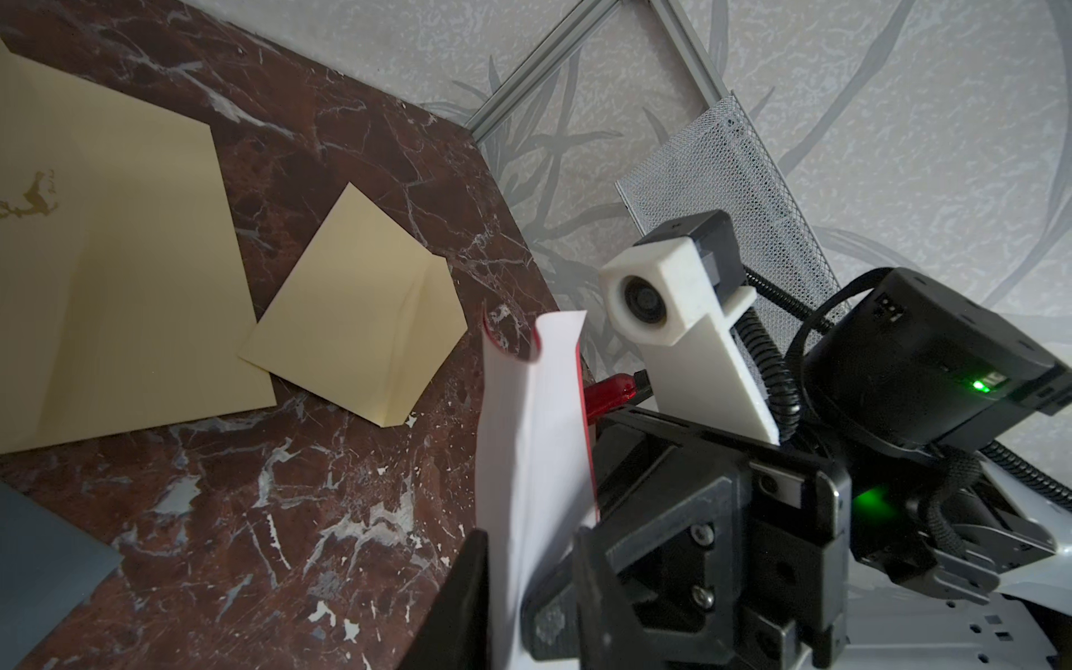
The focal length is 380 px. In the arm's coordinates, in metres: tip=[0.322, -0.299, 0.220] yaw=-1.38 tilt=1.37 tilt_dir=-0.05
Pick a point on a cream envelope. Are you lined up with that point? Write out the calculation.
Cream envelope: pixel (158, 319)
Where the gripper would land if lowered straight down: (534, 545)
Error right in the picture ~ -0.105 m
Error up in the picture ~ 0.131 m
Picture right, in the arm's axes = (cos(yaw), sin(yaw)) = (cos(-1.38), sin(-1.38)) = (0.190, -0.982)
Picture up, in the arm's axes = (-sin(yaw), cos(yaw)) = (0.982, 0.190)
Move = error right * picture right + error up * picture up = -0.105 * (0.190, -0.982) + 0.131 * (0.982, 0.190) = (0.109, 0.128) m
Target = tip + move = (0.322, -0.299) + (0.109, 0.128) = (0.431, -0.171) m
Distance to move = sqrt(0.109**2 + 0.128**2) = 0.168 m
Lined up (within 0.02 m)? 0.168 >= 0.02, so no
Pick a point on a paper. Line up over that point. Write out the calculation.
Paper: pixel (359, 329)
Where the gripper would land if lowered straight down: (534, 545)
Error right in the picture ~ 0.000 m
Error up in the picture ~ 0.205 m
Picture right, in the arm's axes = (cos(yaw), sin(yaw)) = (cos(-1.38), sin(-1.38)) = (0.190, -0.982)
Picture up, in the arm's axes = (-sin(yaw), cos(yaw)) = (0.982, 0.190)
Move = error right * picture right + error up * picture up = 0.000 * (0.190, -0.982) + 0.205 * (0.982, 0.190) = (0.201, 0.039) m
Target = tip + move = (0.322, -0.299) + (0.201, 0.039) = (0.523, -0.260) m
Distance to move = sqrt(0.201**2 + 0.039**2) = 0.205 m
Lined up before the move (within 0.02 m)? 0.205 >= 0.02, so no
